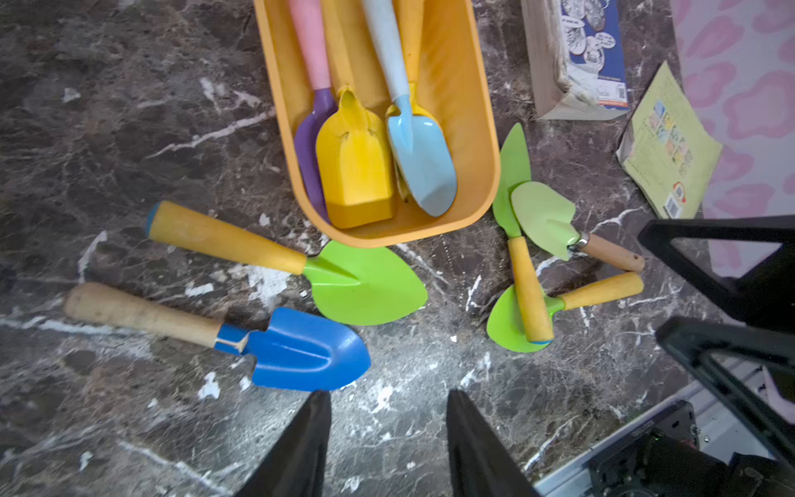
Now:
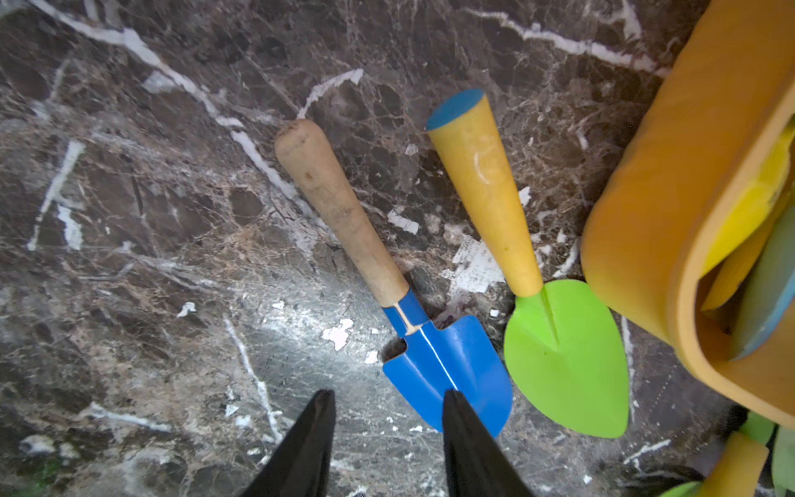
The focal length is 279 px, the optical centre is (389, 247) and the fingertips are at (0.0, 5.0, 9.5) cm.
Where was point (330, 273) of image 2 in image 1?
[174, 356]
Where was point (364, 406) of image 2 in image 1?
[266, 418]
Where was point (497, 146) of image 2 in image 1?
[192, 218]
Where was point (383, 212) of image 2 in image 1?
[181, 294]
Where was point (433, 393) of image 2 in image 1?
[302, 372]
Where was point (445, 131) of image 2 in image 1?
[154, 233]
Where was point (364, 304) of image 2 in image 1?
[213, 355]
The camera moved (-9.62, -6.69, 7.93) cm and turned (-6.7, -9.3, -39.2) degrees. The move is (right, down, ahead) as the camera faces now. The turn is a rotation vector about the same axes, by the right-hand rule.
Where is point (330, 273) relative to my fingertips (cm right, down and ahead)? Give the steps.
In image 1: (174, 356)
Lens distortion: small
Without the rotation = (174, 356) rotated by (6.7, 9.3, 39.2) degrees = (230, 187)
Parallax in x = 230 - 330 = -100 px
Pixels from centre = 230 - 389 = -159 px
Depth = (focal length * move right - pixels from centre * move ahead) / parallax = (279 * (-9.62) - (-159) * 7.93) / (-100) = (-2683.98 - (-1260.87)) / (-100) = -1423.11 / (-100) = 14.2 cm
Right of the camera = (x - centre x) * depth / focal length = (330 - 389) * 14.2 / 279 = -3.0 cm
Down from the camera = (y - centre y) * depth / focal length = (273 - 247) * 14.2 / 279 = 1.3 cm
Offset = (right, down, depth) - fingertips = (-3.0, 1.3, 14.2) - (0.0, 5.0, 9.5) = (-3.0, -3.7, 4.7) cm
Between the fingers? no
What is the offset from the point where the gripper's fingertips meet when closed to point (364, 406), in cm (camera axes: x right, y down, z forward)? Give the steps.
In image 1: (266, 418)
Lens distortion: small
Without the rotation = (266, 418) rotated by (6.7, 9.3, 39.2) degrees = (258, 281)
Parallax in y = 281 - 406 = -125 px
Pixels from centre = 281 - 247 = 34 px
Depth = (focal length * move down - pixels from centre * move ahead) / parallax = (279 * (-6.69) - 34 * 7.93) / (-125) = (-1866.51 - 269.62) / (-125) = -2136.13 / (-125) = 17.1 cm
Right of the camera: about -1.6 cm
Down from the camera: about 9.2 cm
Offset = (right, down, depth) - fingertips = (-1.6, 9.2, 17.1) - (0.0, 5.0, 9.5) = (-1.6, 4.2, 7.6) cm
Between the fingers? no
